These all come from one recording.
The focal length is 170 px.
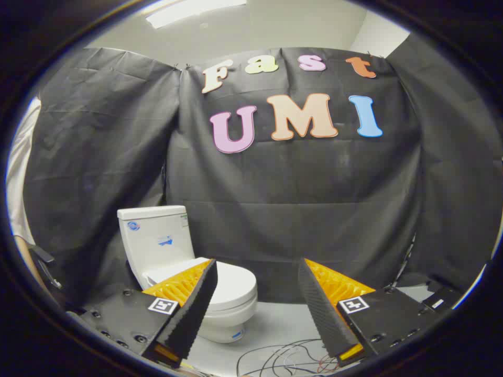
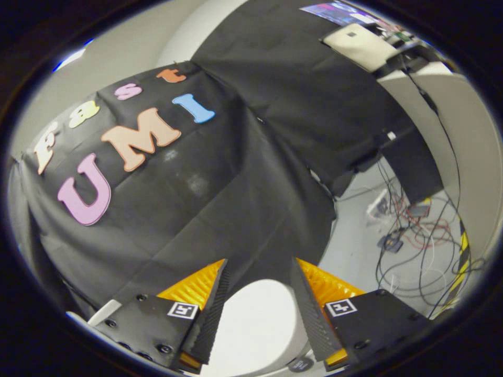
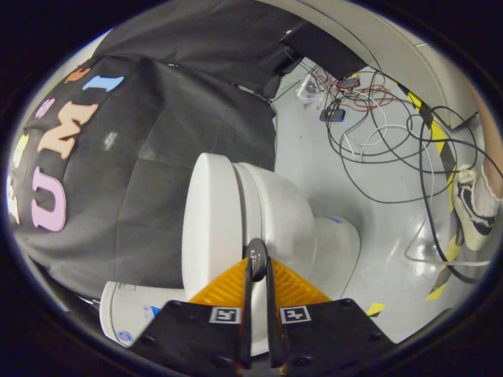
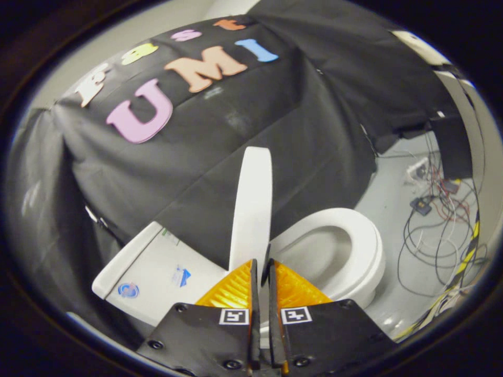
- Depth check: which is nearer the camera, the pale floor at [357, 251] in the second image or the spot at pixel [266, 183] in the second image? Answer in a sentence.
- Pretty sure it's the pale floor at [357, 251] in the second image.
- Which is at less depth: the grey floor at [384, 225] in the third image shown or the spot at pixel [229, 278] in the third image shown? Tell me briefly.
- The spot at pixel [229, 278] in the third image shown.
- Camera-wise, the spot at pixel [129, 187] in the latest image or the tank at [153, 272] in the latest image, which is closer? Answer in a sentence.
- The closer one is the tank at [153, 272] in the latest image.
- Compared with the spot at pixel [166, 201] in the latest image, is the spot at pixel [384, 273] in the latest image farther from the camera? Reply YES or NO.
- NO
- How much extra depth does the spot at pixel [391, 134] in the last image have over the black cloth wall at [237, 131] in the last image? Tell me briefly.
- Something like 11.7 cm.
